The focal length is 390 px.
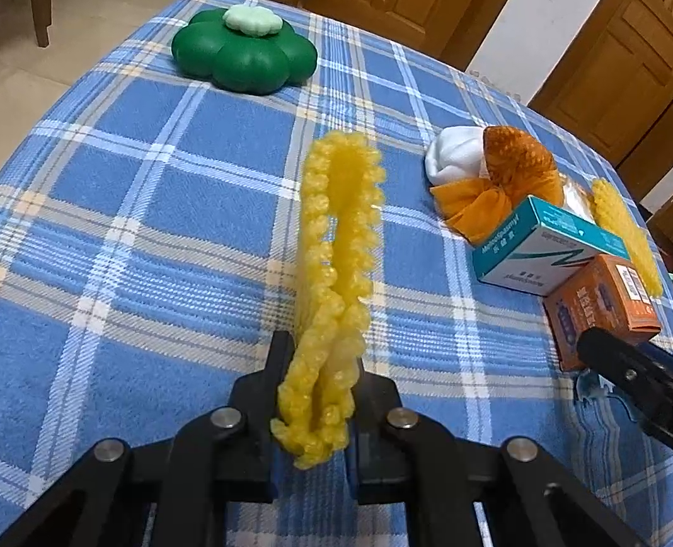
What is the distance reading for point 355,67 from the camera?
28.3 centimetres

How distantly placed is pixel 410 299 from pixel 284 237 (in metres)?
0.061

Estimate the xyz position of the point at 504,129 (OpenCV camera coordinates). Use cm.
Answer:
(8.3, -6.9, 16.8)

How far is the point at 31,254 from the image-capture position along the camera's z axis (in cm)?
11.5

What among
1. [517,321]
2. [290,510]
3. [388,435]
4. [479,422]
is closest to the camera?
[388,435]

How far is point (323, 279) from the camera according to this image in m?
0.083

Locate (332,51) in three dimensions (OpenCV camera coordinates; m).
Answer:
(-0.002, -0.185, 0.287)

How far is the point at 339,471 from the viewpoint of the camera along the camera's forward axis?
0.119 metres

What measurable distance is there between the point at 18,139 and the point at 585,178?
49.15 inches

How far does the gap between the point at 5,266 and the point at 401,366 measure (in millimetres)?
161

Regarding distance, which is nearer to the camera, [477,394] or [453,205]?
[477,394]

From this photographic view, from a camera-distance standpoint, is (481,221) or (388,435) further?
(481,221)

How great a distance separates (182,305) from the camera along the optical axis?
131 mm

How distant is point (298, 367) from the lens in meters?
0.080

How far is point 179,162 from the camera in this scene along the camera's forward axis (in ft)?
0.540

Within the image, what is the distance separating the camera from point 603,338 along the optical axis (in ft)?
0.484

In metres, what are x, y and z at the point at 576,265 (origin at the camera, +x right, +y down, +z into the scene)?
(0.128, -0.002, 0.179)

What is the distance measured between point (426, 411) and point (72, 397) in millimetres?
127

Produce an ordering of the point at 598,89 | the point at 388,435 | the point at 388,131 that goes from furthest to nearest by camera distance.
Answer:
the point at 598,89
the point at 388,131
the point at 388,435

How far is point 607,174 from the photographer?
1.311 feet

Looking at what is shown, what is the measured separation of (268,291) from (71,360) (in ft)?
0.256

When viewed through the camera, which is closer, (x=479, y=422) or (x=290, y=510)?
(x=290, y=510)

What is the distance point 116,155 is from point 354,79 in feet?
0.620
